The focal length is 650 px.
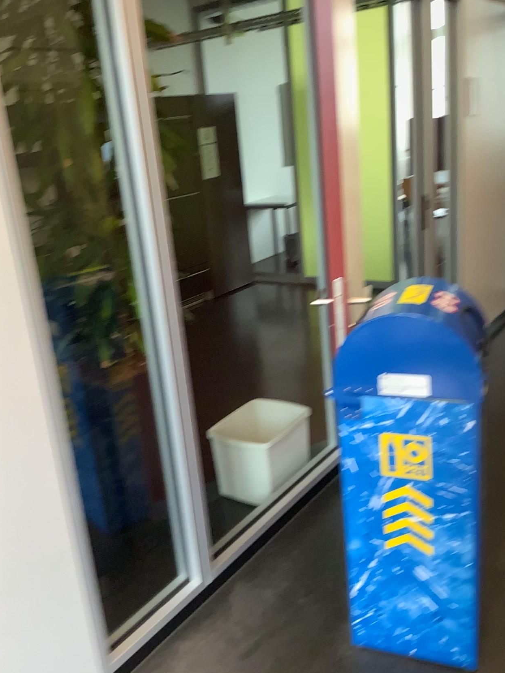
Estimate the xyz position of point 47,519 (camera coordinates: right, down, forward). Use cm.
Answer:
(-53, 47, 167)

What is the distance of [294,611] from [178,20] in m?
2.15

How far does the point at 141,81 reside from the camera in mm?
1948

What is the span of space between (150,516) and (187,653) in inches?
24.9

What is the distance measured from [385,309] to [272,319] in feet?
3.59

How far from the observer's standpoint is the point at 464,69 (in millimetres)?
4262

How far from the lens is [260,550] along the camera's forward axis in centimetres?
255

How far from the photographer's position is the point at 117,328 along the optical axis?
2.32 metres

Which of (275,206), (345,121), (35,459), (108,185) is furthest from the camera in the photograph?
(275,206)

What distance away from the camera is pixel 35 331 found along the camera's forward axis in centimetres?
157

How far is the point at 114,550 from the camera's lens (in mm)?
2499

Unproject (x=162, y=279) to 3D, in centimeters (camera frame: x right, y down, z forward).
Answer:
(-27, -17, 193)

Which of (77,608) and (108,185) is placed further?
(108,185)

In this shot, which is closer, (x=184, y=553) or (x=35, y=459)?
(x=35, y=459)

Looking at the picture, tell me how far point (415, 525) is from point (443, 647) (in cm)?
39

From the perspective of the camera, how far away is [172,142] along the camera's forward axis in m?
2.44

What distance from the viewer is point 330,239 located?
188 cm

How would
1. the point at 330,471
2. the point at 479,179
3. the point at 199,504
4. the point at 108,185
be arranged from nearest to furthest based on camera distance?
the point at 199,504
the point at 108,185
the point at 330,471
the point at 479,179

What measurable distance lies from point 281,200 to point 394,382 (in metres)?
1.27

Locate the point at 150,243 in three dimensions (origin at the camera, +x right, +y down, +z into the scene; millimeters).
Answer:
(-299, -275, 1889)

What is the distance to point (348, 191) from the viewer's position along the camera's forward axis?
5.98 ft

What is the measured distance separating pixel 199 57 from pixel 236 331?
109cm

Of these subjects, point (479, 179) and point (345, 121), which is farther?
point (479, 179)
